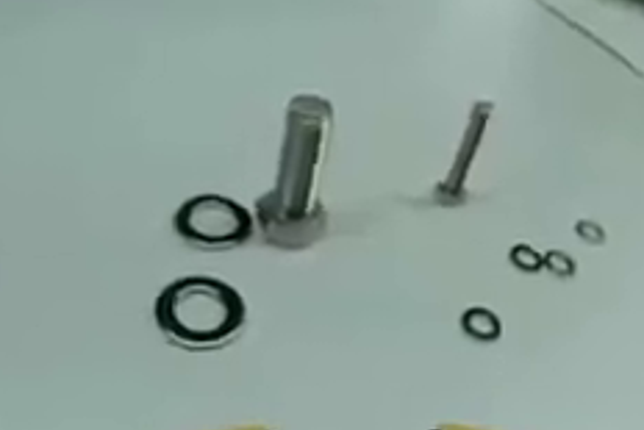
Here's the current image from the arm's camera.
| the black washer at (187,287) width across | 3.6 centimetres |
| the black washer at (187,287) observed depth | 24.1 centimetres |
